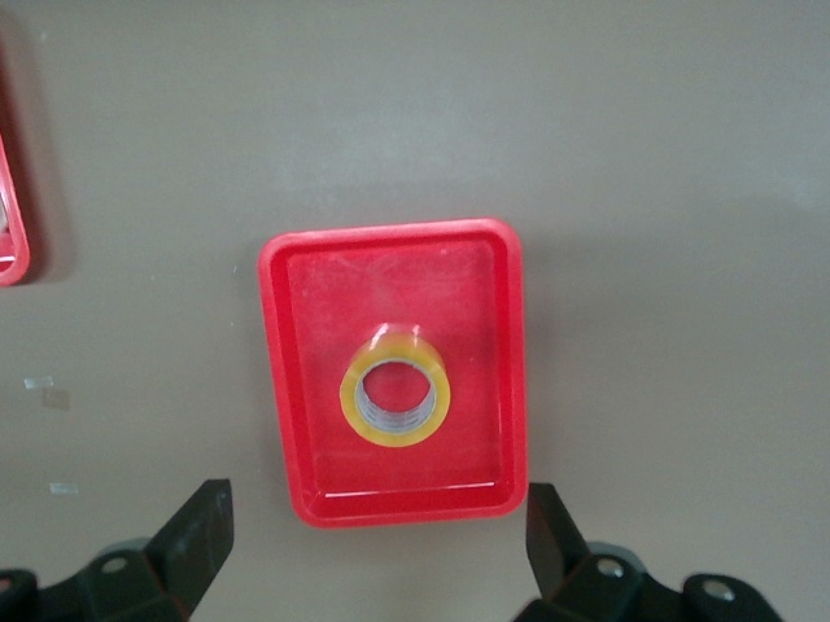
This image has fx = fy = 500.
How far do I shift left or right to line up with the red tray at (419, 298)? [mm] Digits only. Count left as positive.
-16
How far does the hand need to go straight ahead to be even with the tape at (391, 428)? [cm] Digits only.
35.8
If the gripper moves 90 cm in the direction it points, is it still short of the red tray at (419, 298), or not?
No.
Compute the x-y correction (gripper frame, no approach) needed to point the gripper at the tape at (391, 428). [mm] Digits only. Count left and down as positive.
15, 104
